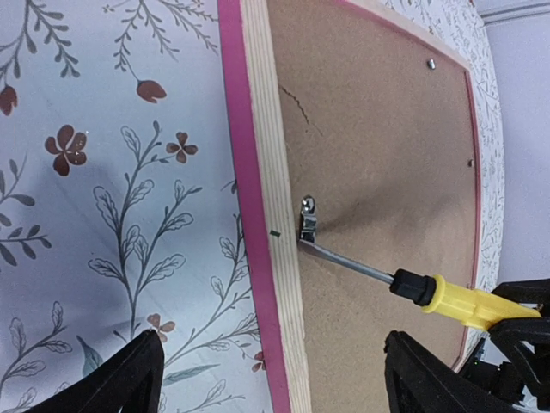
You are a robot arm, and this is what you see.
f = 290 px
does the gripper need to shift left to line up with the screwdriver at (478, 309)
No

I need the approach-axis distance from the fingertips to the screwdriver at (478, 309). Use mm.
14

